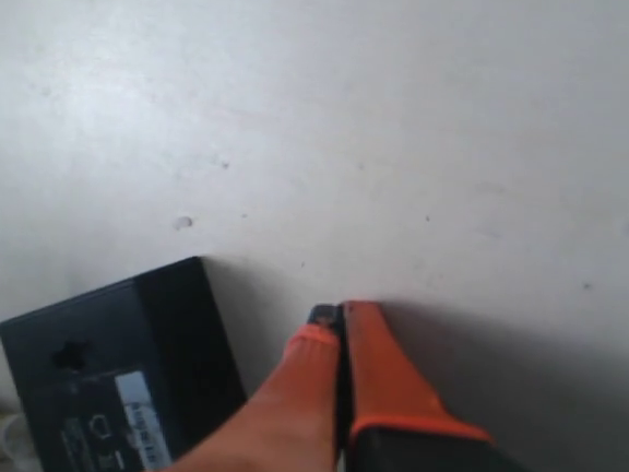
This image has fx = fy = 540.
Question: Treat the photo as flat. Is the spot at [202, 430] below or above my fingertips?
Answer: The spot at [202, 430] appears below the fingertips in the photo.

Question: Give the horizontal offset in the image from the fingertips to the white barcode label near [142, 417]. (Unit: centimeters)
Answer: Should be 4 cm to the left.

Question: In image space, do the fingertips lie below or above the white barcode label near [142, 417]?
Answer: In the picture, the fingertips are above the white barcode label near [142, 417].

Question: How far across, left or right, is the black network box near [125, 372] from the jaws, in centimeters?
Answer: 5 cm to the left to line up with the black network box near [125, 372].

